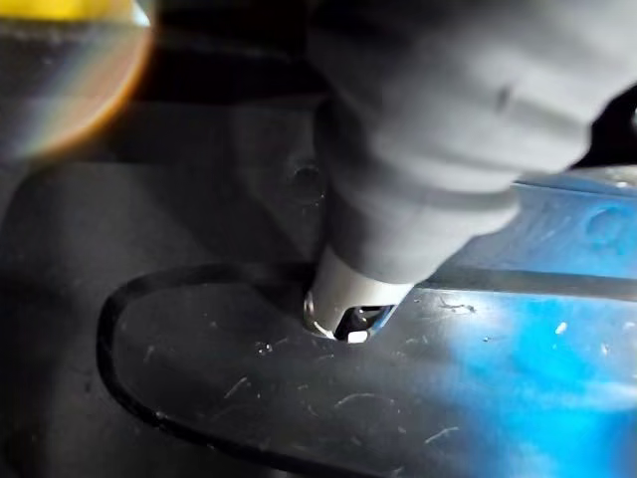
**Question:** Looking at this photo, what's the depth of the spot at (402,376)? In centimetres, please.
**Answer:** 12.5 centimetres

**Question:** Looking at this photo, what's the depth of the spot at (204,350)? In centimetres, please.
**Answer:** 12.5 centimetres

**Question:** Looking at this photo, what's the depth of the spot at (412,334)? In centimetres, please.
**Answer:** 12.5 centimetres

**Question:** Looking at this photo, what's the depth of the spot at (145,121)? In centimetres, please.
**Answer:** 12.0 centimetres

